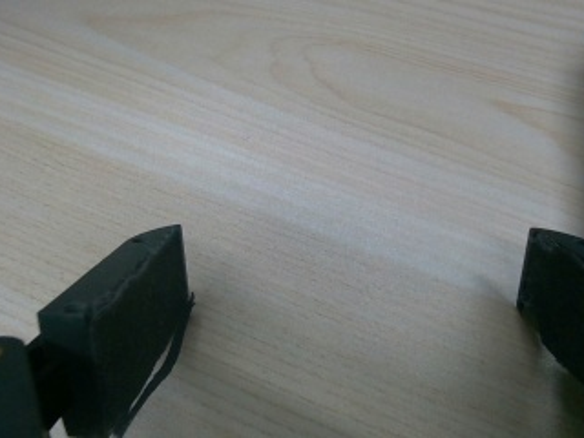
Q1. Depth to the surface at (413, 322), please. Answer in m. Return JSON.
A1. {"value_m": 0.099}

Q2. Distance of the surface at (92, 148) relative to the surface at (221, 395)? Answer in m. Return JSON.
A2. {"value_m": 0.088}

Q3. At what distance from the camera does the surface at (221, 148) appear? Answer in m. Return JSON.
A3. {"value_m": 0.128}

Q4. which of the surface at (128, 250) and the surface at (201, 232) does the camera see from farther away
Return JSON.
A4. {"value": "surface at (201, 232)"}

Q5. Is the gap between the camera and the surface at (221, 395) smaller than 0.2 m? Return JSON.
A5. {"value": true}

Q6. What's the z-distance of the surface at (92, 148) from the camera? Answer in m. Return JSON.
A6. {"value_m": 0.131}

Q7. I want to know how far the surface at (473, 329) is from the camera. Answer in m. Return JSON.
A7. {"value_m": 0.097}

